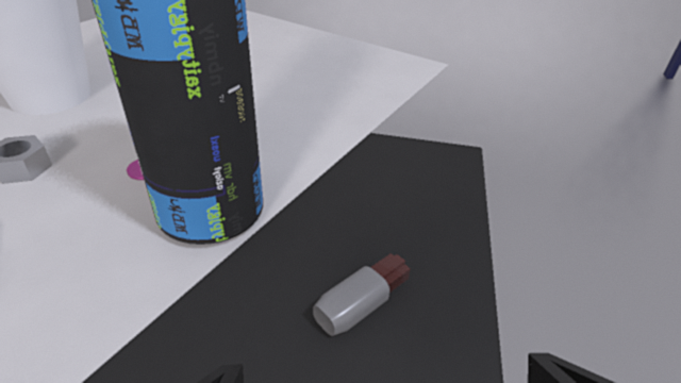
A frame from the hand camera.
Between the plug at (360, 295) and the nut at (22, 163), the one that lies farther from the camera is the nut.
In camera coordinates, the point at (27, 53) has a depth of two hundred seventy-six millimetres.
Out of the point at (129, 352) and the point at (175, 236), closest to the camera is the point at (129, 352).
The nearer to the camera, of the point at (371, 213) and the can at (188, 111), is the can at (188, 111).
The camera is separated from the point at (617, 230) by one thousand five hundred nine millimetres.
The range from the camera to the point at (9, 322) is one hundred eighty-two millimetres.
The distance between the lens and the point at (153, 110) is one hundred sixty-nine millimetres.
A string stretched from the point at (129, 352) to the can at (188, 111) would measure ninety-four millimetres.
